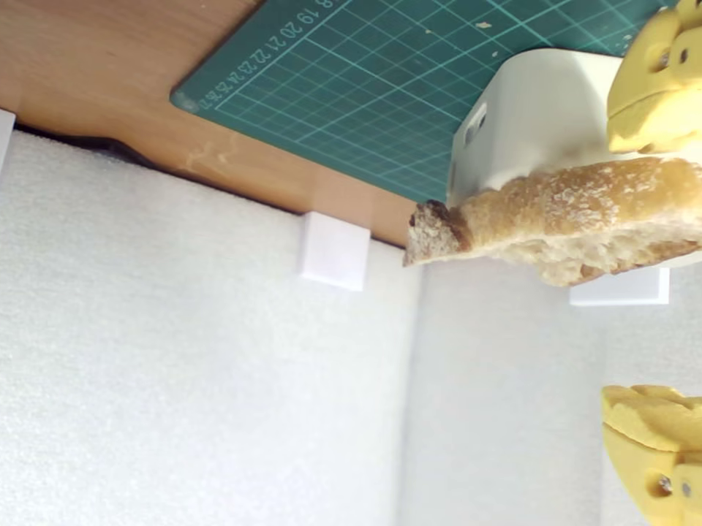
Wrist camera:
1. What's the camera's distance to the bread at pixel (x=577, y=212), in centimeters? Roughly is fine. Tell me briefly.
The bread at pixel (x=577, y=212) is at a depth of 20cm.
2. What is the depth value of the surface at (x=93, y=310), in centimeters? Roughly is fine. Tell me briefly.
Looking through the camera, the surface at (x=93, y=310) is about 42cm away.
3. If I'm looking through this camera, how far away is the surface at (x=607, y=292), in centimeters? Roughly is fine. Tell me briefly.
The estimated depth of the surface at (x=607, y=292) from the camera is 46cm.
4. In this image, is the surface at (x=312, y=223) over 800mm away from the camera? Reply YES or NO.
NO
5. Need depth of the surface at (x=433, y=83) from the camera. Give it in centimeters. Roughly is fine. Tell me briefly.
From the viewpoint of this photo, the surface at (x=433, y=83) is 28cm away.
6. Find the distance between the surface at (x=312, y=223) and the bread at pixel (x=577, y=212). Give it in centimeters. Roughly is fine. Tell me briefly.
The distance from the surface at (x=312, y=223) to the bread at pixel (x=577, y=212) is 35cm.
